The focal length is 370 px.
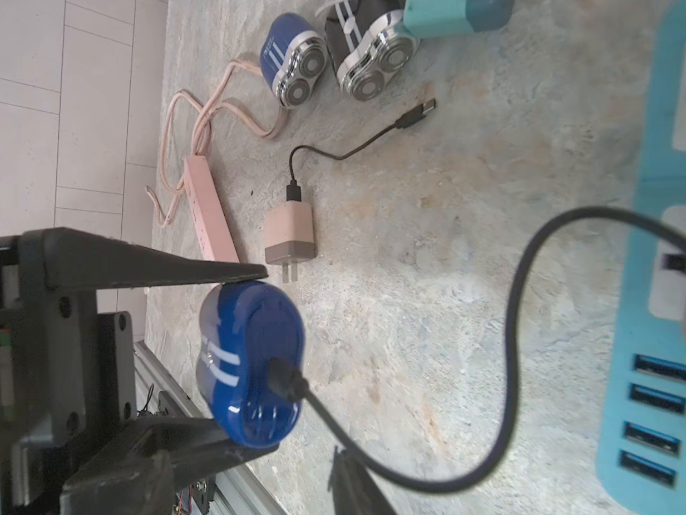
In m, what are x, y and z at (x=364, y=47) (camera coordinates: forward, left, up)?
(0.240, -0.010, 0.121)

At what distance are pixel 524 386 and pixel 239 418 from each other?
0.143 m

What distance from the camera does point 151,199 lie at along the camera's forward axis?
0.682 m

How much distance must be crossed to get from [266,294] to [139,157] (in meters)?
0.680

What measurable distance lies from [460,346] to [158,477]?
0.186m

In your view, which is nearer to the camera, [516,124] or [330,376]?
[516,124]

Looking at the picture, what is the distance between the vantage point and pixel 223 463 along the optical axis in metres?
0.147

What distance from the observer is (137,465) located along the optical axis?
0.423ft

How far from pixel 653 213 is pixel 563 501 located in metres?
0.123

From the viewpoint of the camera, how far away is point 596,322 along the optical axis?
0.190 metres

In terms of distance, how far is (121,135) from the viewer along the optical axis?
65.1cm

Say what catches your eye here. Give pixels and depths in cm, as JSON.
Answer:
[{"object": "small blue shaver", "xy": [291, 59], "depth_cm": 29.3}, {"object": "loose pink charger", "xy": [287, 234], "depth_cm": 30.2}]

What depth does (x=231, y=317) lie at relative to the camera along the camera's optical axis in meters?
0.140

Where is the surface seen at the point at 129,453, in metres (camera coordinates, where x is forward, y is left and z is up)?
(0.139, 0.087, -0.075)

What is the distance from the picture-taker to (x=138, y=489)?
0.069m

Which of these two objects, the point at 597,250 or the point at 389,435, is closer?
the point at 597,250

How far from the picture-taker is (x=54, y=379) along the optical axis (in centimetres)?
11.3

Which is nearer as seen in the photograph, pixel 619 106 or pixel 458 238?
pixel 619 106
